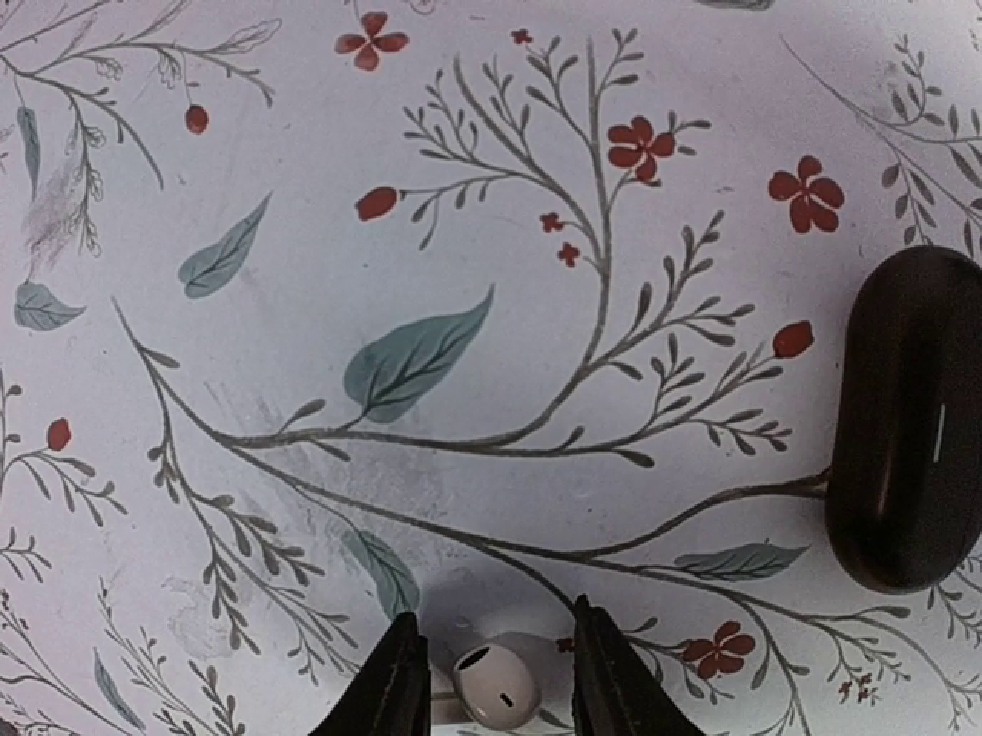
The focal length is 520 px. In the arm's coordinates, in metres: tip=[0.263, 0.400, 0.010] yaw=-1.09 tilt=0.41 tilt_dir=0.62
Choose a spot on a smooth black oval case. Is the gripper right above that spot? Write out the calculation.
Smooth black oval case: pixel (906, 482)
Where the gripper would land: (499, 632)
Gap right in the picture: about 0.072 m
Gap up in the picture: about 0.030 m
Picture right, in the arm's axes = (cos(yaw), sin(yaw)) = (cos(-1.09), sin(-1.09)) = (0.462, -0.887)
Picture up, in the arm's axes = (-sin(yaw), cos(yaw)) = (0.887, 0.462)
Move = gap right * picture right + gap up * picture up = 0.072 * (0.462, -0.887) + 0.030 * (0.887, 0.462) = (0.060, -0.050) m
New position = tip + move = (0.263, 0.400) + (0.060, -0.050) = (0.323, 0.350) m
Length of the move = sqrt(0.060^2 + (-0.050)^2) = 0.078 m
Lined up (within 0.02 m)? 0.078 >= 0.02, so no
